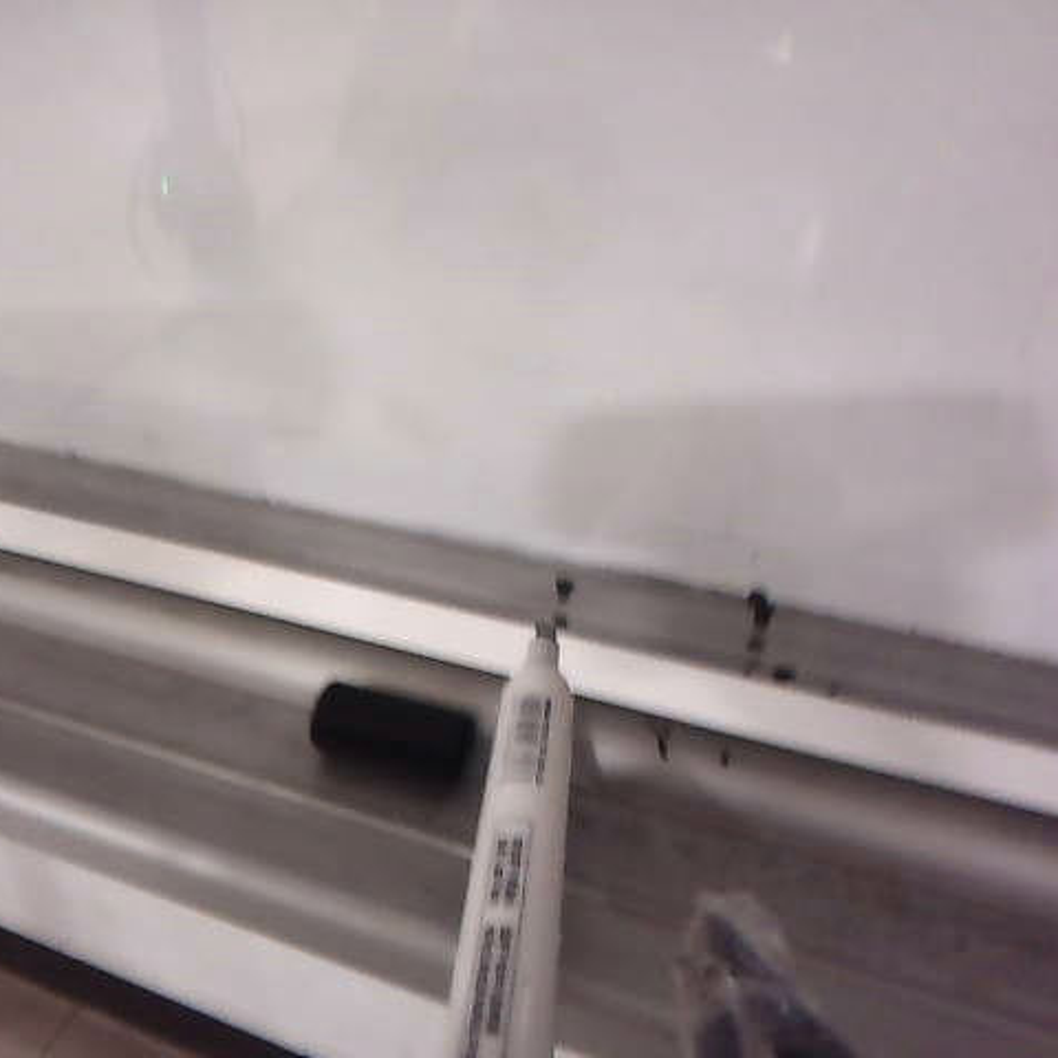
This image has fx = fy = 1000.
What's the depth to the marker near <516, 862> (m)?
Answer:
0.159
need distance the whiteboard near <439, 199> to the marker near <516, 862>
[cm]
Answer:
10.8
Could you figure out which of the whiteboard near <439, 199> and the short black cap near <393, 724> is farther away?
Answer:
short black cap
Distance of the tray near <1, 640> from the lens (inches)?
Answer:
9.8
